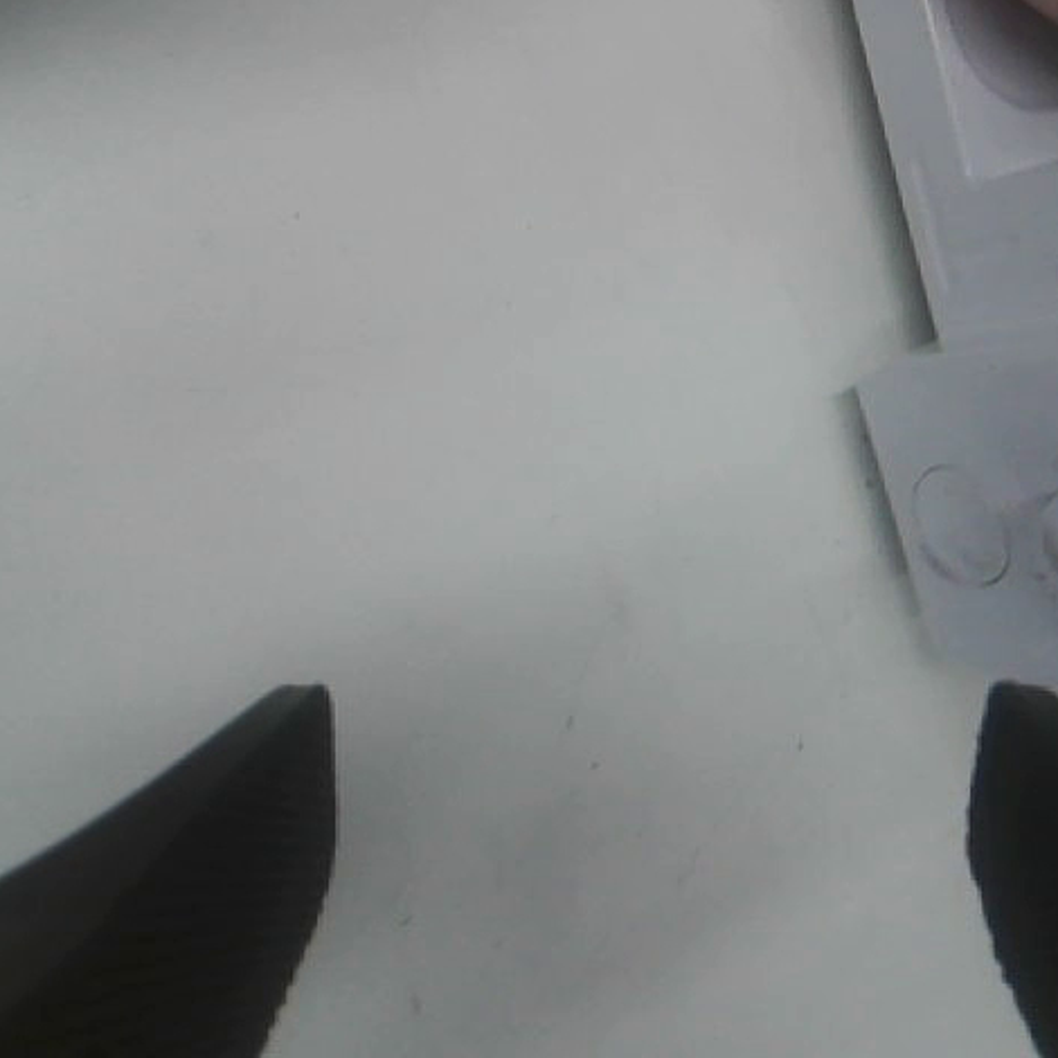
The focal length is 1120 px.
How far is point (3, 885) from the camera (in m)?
0.078
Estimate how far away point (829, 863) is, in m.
0.354
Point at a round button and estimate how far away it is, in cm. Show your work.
Position in the image: (962, 530)
Edge pixels: (923, 477), (991, 583)
Size in pixels = √((991 − 923)² + (583 − 477)²) = 126 px
Real size ≈ 3.5 cm
Depth = focal length × real size ÷ size in pixels = 1120 × 3.5 ÷ 126 = 31.1 cm
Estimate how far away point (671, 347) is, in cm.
33.2
